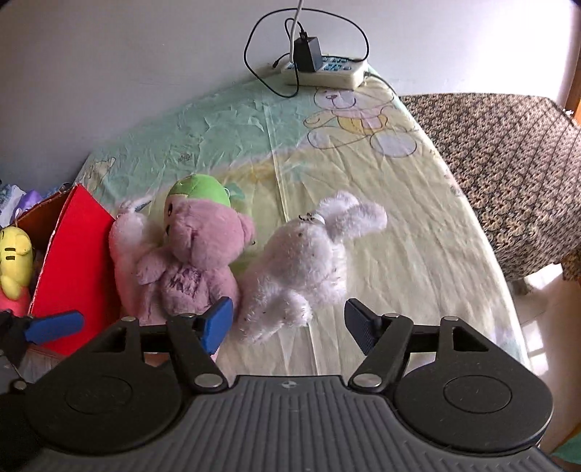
How far from the camera would you say pixel (244, 129) is?
Answer: 42.8cm.
Distance of pixel (438, 303) from the lens?
Answer: 21.5cm.
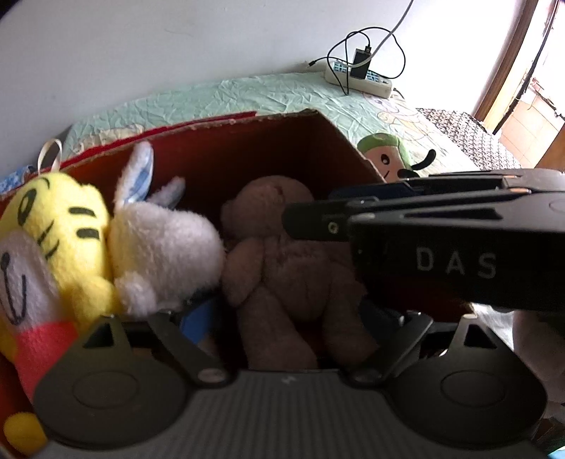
How far from the camera would you say pixel (309, 142) is?
Answer: 20.8cm.
Distance of pixel (113, 111) from the lens?
Answer: 38.3cm.
